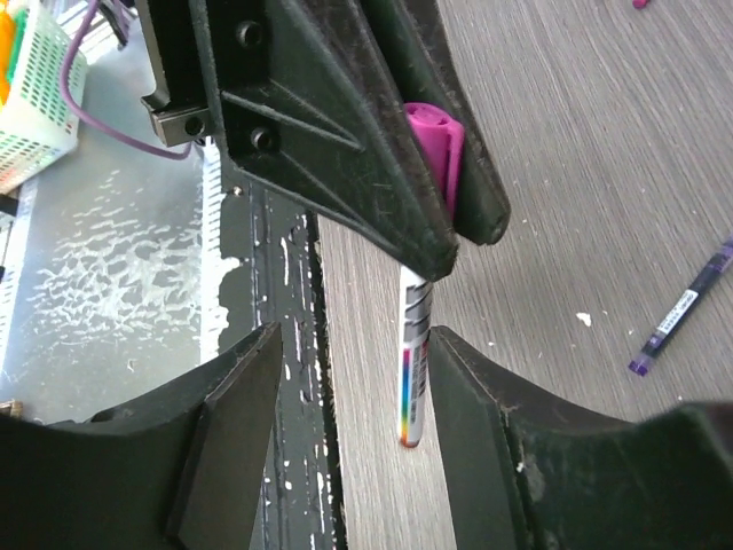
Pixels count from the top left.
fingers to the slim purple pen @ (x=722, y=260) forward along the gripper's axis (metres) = 0.10
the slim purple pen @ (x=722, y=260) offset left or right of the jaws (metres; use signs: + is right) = 0.22
